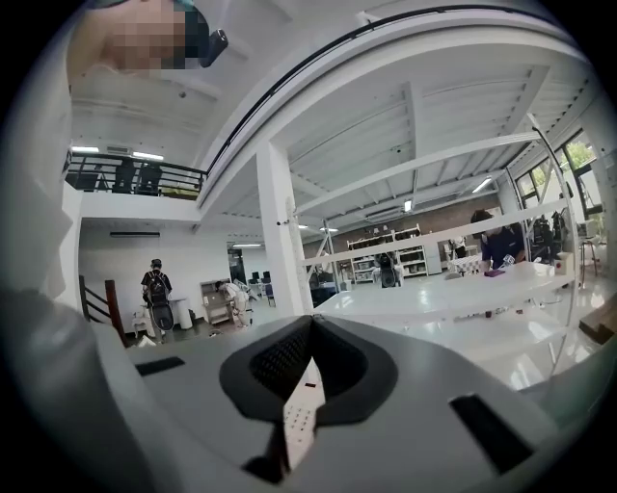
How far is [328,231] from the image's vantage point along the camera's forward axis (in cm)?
163.9

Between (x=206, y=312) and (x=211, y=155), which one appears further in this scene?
(x=211, y=155)

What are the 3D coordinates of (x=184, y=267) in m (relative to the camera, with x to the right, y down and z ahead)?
(-3.371, 0.587, 3.153)

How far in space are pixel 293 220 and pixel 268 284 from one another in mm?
4437

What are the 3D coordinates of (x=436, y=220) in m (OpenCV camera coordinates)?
(4.195, -0.816, 3.990)

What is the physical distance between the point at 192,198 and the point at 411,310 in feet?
13.59

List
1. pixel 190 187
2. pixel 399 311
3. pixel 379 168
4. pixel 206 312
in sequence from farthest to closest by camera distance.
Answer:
pixel 206 312, pixel 190 187, pixel 379 168, pixel 399 311

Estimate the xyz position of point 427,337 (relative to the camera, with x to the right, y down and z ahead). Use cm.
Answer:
(94.9, 75.5, 88.3)

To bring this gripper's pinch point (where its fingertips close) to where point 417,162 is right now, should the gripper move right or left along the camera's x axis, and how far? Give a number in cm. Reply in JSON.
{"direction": "right", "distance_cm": 60.0}

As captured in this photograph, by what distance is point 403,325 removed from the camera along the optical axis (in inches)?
44.91

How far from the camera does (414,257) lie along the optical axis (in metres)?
4.64

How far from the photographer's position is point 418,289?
3.508 feet

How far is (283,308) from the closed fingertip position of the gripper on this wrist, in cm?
114.5

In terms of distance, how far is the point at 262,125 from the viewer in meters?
1.28

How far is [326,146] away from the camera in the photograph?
5.807 ft

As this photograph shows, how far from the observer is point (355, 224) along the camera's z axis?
5293 millimetres

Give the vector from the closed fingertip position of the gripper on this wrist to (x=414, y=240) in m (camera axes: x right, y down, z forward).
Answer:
(0.561, -0.080, 0.586)

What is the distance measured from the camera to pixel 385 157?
2.08 meters

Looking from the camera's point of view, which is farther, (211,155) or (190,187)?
(211,155)

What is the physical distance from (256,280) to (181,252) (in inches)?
102.52

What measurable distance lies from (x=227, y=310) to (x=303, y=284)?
394.8cm

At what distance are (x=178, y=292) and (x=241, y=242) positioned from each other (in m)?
2.42

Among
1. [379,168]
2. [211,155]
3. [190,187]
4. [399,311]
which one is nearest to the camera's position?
[399,311]

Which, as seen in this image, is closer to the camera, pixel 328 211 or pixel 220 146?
pixel 328 211

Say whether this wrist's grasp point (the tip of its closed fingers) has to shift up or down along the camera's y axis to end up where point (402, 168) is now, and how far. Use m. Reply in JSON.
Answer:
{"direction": "up", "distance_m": 0.487}

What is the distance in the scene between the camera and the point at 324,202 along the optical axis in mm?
1028

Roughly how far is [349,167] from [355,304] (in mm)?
2206
